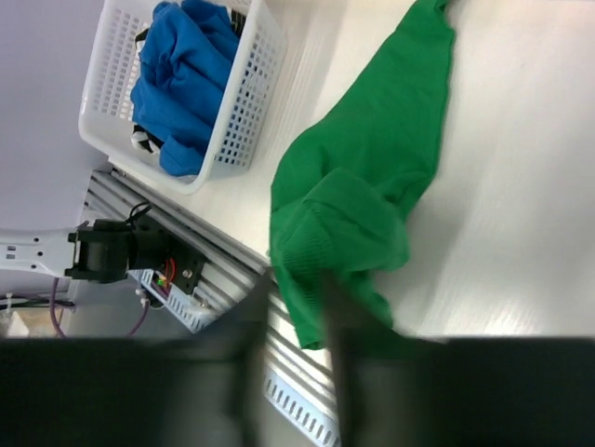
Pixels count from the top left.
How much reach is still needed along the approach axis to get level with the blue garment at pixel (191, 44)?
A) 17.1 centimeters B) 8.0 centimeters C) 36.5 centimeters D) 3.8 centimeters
C
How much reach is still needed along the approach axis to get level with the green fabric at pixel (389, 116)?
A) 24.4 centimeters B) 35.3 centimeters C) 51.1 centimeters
A
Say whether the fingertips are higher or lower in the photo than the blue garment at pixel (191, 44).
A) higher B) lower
B
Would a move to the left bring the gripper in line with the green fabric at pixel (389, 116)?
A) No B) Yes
A
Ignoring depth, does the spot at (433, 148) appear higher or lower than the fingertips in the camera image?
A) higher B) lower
A
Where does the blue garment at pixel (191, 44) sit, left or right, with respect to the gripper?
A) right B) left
B
